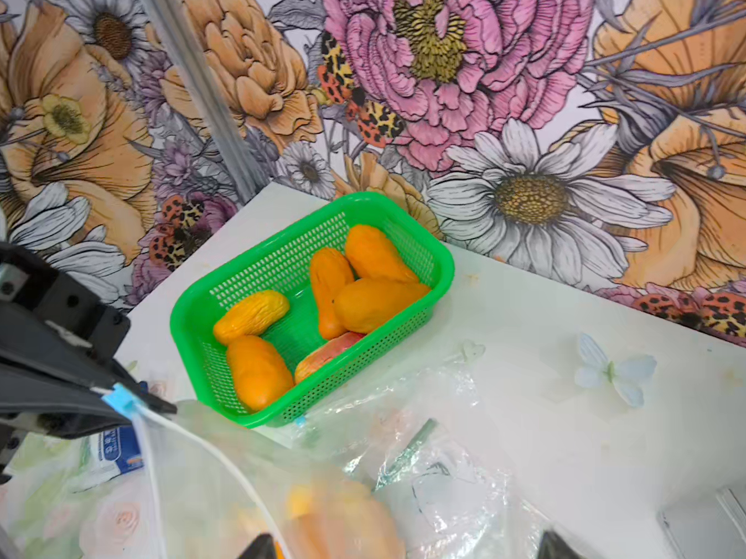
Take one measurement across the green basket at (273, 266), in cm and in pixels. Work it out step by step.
True span ≈ 37.2 cm
Edge pixels: (194, 388), (417, 223)
Span in the image = sqrt((417 - 194)^2 + (388 - 223)^2) = 277 px
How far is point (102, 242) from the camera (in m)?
0.65
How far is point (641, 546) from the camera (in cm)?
40.7
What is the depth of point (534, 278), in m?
0.61
